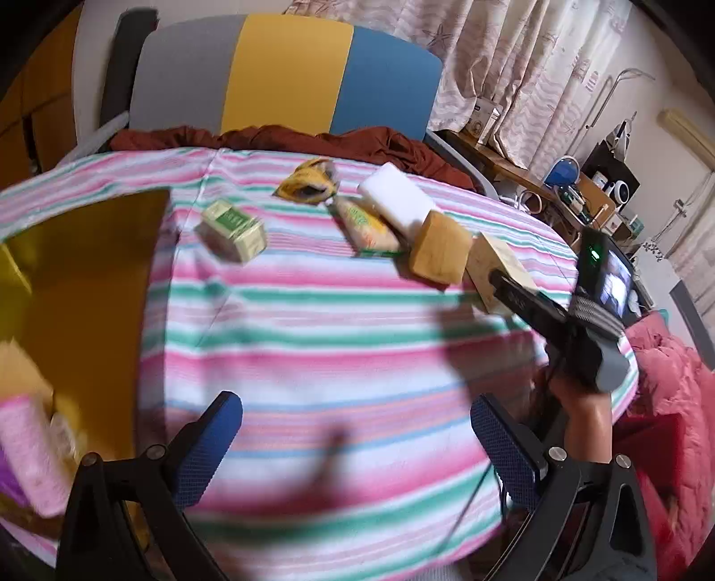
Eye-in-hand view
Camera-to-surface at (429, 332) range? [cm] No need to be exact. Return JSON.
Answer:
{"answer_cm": 25}
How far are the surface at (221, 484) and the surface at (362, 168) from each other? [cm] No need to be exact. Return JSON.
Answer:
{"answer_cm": 48}
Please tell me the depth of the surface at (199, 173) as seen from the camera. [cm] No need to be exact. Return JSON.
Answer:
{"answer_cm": 29}
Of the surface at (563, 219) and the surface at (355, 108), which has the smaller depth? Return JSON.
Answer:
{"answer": "surface at (355, 108)"}
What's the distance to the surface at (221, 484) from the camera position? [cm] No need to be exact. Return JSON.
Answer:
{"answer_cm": 13}
